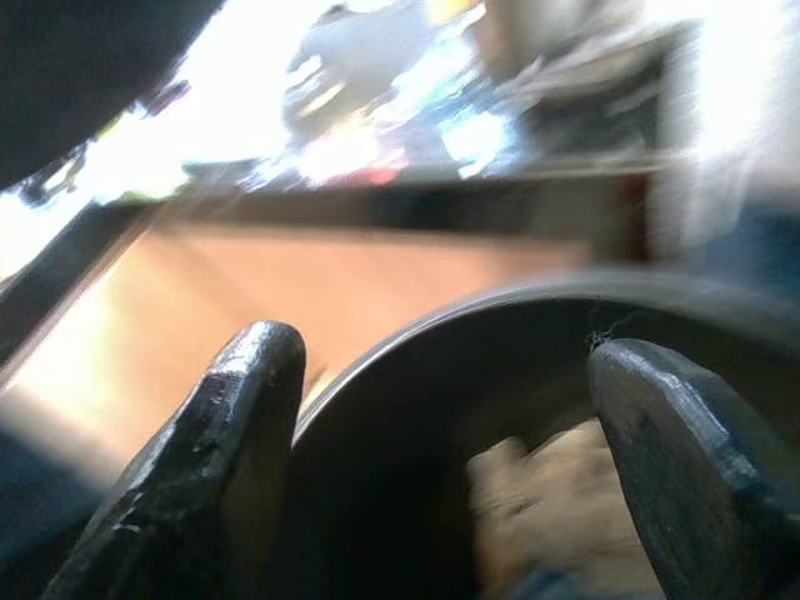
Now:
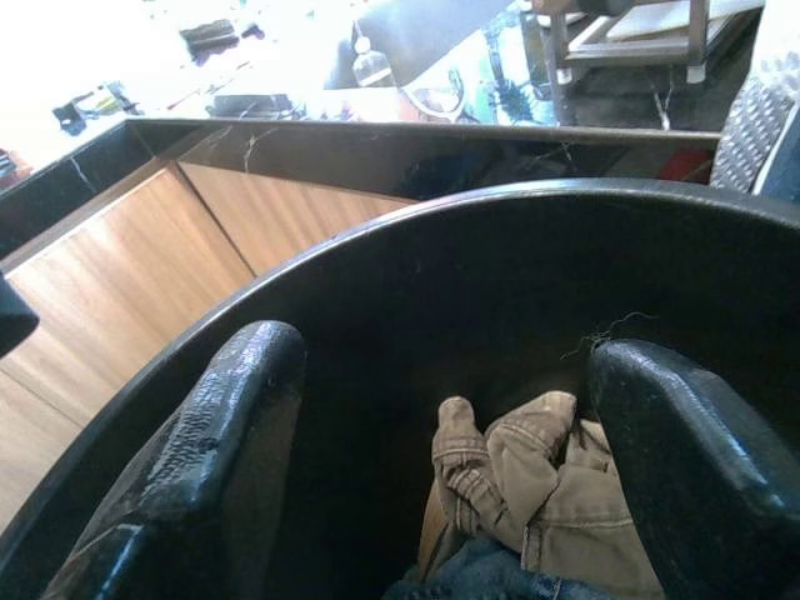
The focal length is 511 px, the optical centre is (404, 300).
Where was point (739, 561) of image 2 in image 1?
on the gripper
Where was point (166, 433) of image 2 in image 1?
on the gripper
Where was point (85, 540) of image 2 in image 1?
on the gripper
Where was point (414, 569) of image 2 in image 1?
out of view
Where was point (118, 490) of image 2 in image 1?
on the gripper
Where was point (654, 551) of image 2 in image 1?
on the gripper
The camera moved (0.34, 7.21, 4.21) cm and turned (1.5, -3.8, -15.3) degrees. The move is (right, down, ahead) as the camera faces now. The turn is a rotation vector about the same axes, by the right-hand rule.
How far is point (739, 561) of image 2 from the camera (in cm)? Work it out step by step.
Match in image 1: it moves with the camera, so can't triangulate
Depth ~ 5.9 cm
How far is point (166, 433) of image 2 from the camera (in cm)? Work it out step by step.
Match in image 1: it moves with the camera, so can't triangulate
Depth ~ 6.4 cm
